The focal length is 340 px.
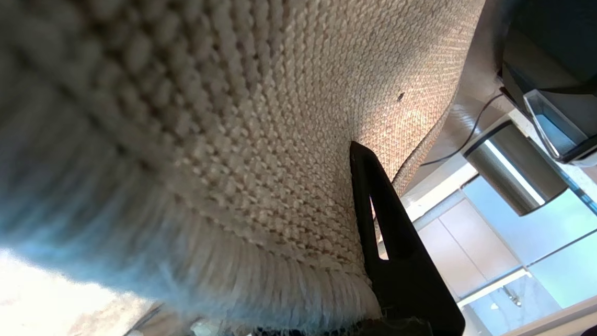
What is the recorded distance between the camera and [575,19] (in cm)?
34.1

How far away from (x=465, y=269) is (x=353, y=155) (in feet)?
8.546

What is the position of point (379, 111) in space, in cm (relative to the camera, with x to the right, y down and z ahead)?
(3.3, -2.3, 13.4)

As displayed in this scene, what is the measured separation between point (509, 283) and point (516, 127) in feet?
5.390

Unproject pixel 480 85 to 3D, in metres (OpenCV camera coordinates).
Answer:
(0.374, -0.170, 0.679)

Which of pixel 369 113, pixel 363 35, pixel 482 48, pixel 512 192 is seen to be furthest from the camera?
pixel 512 192

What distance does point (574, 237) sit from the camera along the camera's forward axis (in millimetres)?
2030

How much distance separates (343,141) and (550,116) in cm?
51.4

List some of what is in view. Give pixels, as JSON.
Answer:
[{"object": "backing", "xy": [267, 136]}]

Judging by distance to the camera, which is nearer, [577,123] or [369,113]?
[369,113]

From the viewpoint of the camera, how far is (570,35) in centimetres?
34.8

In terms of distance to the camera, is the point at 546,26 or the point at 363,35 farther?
the point at 546,26

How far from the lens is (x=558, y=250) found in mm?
2077

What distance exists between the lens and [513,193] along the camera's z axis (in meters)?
1.131

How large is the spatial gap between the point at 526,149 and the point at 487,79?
0.583m

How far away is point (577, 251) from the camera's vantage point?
202.6 centimetres

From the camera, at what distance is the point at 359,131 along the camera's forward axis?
0.122m

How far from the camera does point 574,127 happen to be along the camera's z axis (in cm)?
43.0
